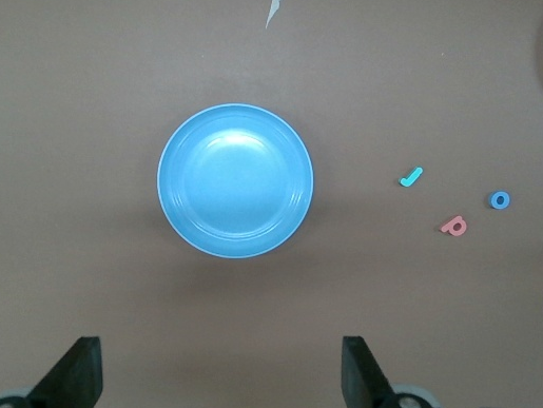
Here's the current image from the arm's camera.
Prompt: How far from the camera would you say pixel (541, 78) is in cm?
Response: about 54.6 cm

Prompt: Is pixel (486, 403) less than 100 cm away from where the picture was taken?
Response: yes

Prompt: Need depth of pixel (477, 348) from the camera. Give it in cm.
Response: about 60.5 cm

Prompt: Along the viewing direction, how far away is pixel (413, 352) in cm?
Response: about 60.0 cm

